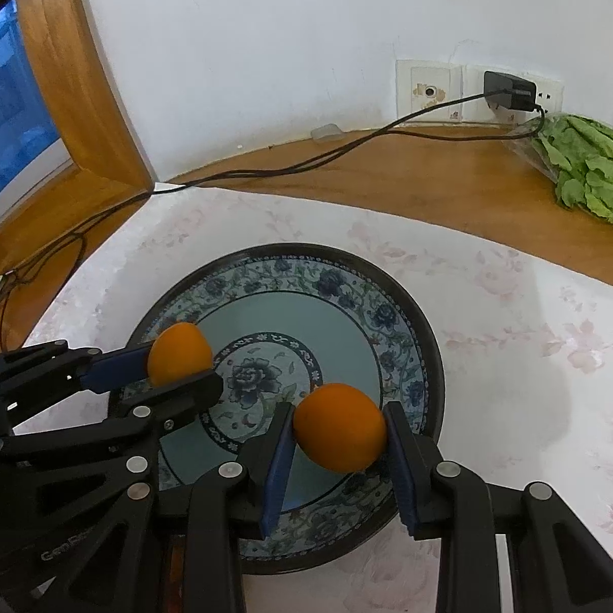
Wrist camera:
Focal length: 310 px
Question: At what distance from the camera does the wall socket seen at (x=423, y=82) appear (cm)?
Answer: 28.4 cm

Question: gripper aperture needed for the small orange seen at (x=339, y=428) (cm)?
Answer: 3.2 cm

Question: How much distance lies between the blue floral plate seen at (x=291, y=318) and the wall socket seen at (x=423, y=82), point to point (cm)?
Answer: 34.2 cm

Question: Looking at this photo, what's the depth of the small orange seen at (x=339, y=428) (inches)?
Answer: 3.9 in

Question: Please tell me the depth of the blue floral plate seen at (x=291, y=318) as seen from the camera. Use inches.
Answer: 6.8 in

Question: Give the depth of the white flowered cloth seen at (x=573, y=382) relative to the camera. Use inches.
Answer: 5.3 in

